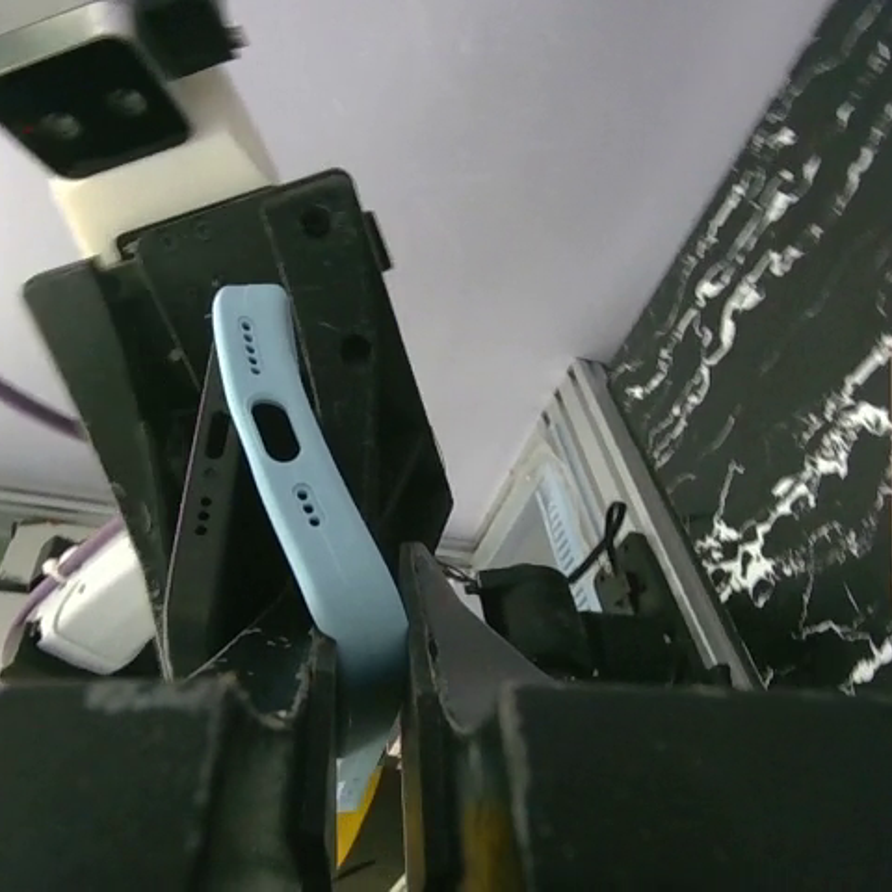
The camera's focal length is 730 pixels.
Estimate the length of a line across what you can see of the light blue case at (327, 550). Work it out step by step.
Physical span ≈ 7.8 cm
Opposite edges: (254, 287), (382, 749)
Span in pixels = √((382 − 254)² + (749 − 287)²) = 479 px
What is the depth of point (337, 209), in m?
0.173
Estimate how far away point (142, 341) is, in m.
0.193
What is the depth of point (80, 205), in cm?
19.4
